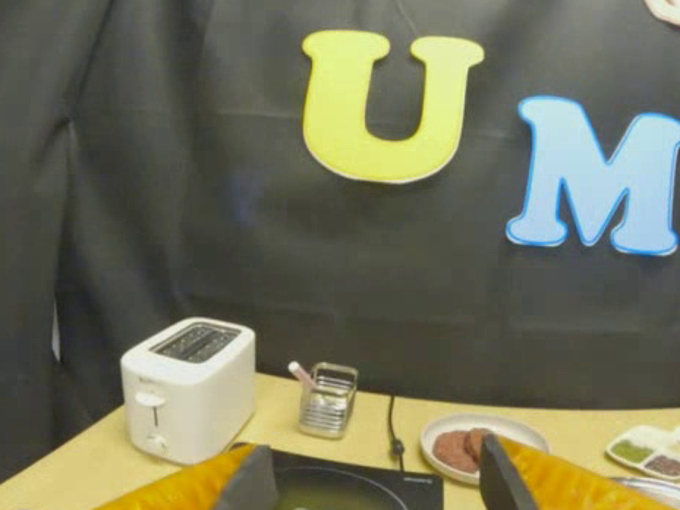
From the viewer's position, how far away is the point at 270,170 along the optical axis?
901 mm

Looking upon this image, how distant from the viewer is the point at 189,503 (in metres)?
0.111

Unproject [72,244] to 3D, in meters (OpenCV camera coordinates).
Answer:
(-0.600, -0.016, 0.926)

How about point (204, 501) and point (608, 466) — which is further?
point (608, 466)

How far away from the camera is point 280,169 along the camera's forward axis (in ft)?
2.948

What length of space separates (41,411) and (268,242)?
68.3 cm

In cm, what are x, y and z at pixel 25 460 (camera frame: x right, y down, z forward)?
(-70.0, 52.6, 76.0)

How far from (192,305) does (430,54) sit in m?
0.760

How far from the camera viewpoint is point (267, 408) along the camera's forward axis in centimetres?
80.0

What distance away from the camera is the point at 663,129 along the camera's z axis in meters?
0.766

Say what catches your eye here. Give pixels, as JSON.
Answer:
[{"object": "pot", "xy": [657, 488]}]

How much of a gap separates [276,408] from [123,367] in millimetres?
329

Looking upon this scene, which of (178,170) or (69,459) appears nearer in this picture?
(69,459)

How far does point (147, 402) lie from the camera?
54.0 centimetres

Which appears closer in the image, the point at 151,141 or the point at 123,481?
the point at 123,481

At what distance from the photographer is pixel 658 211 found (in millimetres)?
795

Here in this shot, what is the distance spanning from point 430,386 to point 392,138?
0.573 metres

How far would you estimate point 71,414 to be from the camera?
3.104 feet
